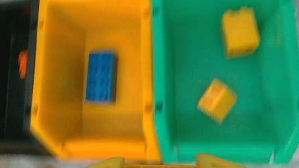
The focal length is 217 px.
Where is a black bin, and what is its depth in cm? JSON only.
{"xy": [2, 62], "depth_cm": 30.3}
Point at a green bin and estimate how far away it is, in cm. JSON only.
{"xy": [289, 90], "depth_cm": 17.2}
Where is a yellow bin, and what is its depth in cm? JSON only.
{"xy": [57, 62], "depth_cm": 23.5}
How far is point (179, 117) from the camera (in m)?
0.26
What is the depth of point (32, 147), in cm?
24.4
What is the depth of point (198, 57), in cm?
26.2
